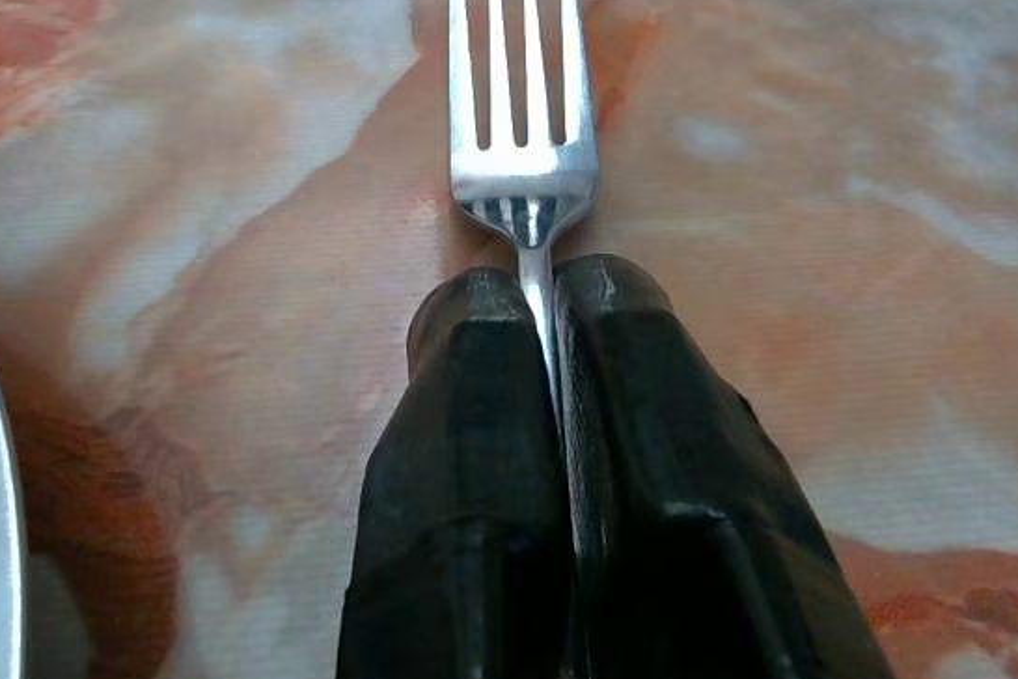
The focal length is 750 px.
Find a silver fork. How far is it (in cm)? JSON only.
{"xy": [528, 191], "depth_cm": 12.6}
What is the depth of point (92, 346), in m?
0.113
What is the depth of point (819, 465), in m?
0.101
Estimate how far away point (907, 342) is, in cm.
11.3
